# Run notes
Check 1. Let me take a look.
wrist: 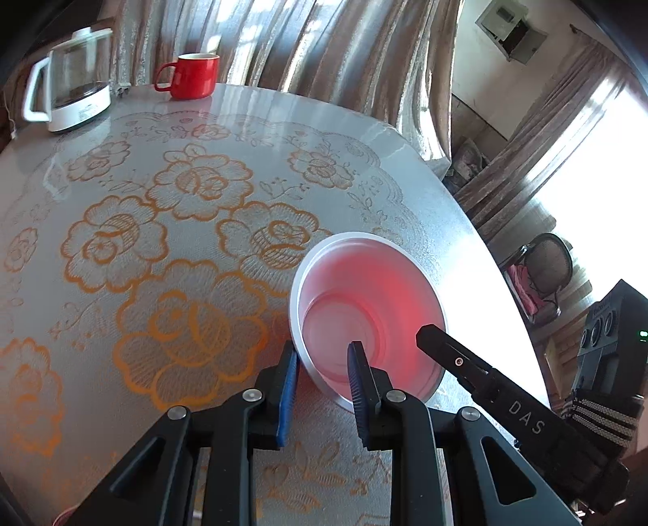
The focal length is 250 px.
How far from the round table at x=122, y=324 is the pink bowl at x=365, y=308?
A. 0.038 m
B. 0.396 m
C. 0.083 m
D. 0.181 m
D

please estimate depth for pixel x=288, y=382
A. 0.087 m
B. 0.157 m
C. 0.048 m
A

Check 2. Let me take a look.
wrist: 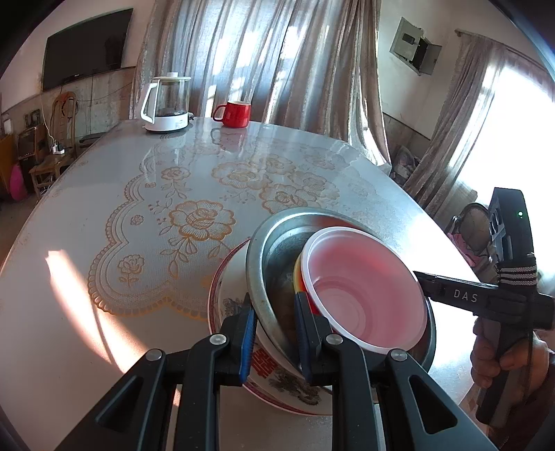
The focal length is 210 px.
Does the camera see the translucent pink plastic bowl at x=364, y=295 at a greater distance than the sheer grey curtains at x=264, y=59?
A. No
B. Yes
A

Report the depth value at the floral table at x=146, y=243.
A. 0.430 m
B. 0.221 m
B

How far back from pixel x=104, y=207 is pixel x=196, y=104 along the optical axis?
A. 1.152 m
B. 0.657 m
A

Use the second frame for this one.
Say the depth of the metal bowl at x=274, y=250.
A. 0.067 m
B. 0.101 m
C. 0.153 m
C

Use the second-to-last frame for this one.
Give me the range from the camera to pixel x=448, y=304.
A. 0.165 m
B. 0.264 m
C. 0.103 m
B

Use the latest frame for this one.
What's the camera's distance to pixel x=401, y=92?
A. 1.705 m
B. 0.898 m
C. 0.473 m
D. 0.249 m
A

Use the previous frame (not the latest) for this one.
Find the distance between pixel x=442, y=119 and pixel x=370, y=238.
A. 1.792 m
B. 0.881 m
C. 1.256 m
A

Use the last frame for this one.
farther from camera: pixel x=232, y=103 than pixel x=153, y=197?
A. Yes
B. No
A

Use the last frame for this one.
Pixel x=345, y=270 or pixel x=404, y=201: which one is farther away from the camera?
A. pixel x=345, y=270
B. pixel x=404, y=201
B

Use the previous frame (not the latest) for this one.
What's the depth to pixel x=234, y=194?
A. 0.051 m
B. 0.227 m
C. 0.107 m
B

